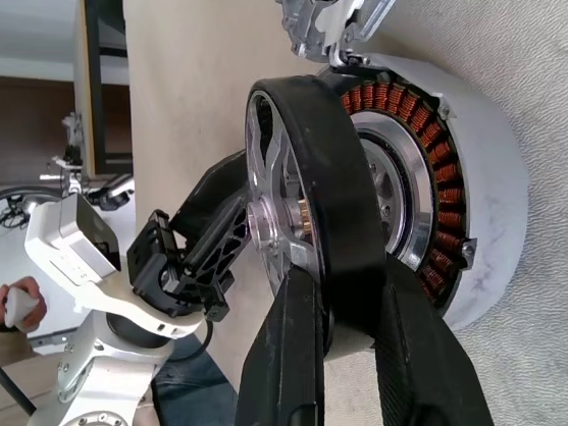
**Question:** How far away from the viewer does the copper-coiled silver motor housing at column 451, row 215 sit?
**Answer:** 10.3 cm

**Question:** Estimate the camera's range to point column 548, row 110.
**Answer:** 10.2 cm

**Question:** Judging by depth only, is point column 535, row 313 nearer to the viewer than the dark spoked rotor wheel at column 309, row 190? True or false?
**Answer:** false

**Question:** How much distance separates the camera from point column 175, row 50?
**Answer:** 38.8 cm

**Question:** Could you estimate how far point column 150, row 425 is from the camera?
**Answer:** 54.3 cm

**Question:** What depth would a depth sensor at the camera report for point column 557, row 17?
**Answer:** 9.7 cm

